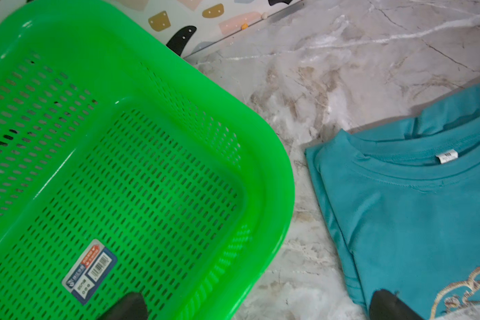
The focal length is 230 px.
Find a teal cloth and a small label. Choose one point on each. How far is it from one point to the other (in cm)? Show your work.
Teal cloth: at (450, 234), depth ≈ 21.7 cm
Small label: at (94, 265), depth ≈ 23.6 cm
Difference in the image plane ≈ 35.4 cm
Depth difference = 23.6 − 21.7 = 1.9 cm
Straight-line distance = √(difference in the image plane² + depth difference²) = √(35.4² + 1.9²) = 35.5 cm
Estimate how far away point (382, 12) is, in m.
0.274
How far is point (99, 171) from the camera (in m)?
0.255
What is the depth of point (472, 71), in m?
0.259
